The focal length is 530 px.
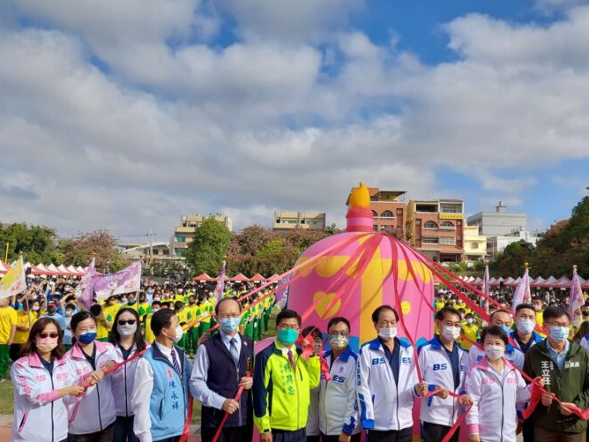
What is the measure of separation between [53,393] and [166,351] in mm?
835

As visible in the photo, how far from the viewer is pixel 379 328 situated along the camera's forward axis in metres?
4.49

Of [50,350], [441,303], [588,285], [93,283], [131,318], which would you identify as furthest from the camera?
[588,285]

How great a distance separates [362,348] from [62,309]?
1090 centimetres

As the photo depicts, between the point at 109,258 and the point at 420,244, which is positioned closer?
the point at 109,258

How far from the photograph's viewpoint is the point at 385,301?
18.3ft

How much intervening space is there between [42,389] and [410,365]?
9.39 feet

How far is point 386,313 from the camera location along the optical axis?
4484mm

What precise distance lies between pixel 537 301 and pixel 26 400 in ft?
40.7

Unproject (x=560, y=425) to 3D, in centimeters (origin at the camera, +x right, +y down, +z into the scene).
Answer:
(217, 167, 425)

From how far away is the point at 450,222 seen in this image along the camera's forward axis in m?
77.4

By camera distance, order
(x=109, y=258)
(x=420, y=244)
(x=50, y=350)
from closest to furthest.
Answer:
(x=50, y=350), (x=109, y=258), (x=420, y=244)

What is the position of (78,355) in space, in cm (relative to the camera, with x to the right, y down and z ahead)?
(-173, 109, 434)

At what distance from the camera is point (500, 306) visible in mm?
5771

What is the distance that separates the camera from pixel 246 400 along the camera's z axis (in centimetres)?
427

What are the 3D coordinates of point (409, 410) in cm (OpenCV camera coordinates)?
(96, 158, 438)

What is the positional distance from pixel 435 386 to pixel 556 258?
40805 mm

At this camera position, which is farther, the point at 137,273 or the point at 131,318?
the point at 137,273

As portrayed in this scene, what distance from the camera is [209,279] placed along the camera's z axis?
122 feet

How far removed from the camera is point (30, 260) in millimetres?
44960

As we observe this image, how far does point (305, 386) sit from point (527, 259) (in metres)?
46.4

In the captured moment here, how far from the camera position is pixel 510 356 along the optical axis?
4.97 m

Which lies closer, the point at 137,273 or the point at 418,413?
the point at 418,413
